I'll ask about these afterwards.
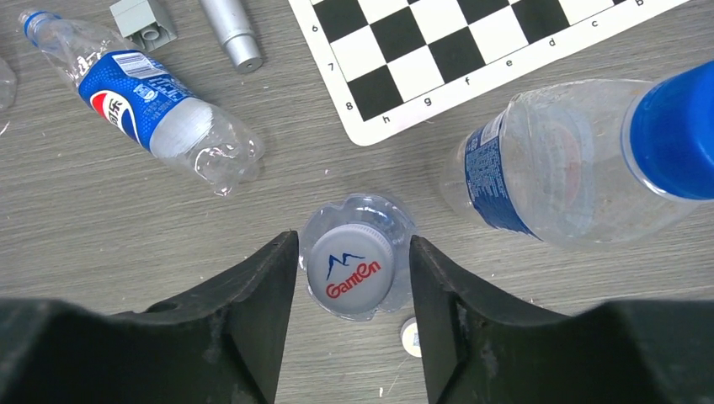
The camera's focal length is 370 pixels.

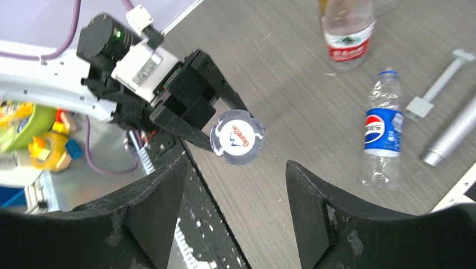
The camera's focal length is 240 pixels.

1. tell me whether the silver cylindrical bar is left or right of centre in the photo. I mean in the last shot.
right
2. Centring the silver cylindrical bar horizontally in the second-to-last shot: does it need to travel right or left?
right
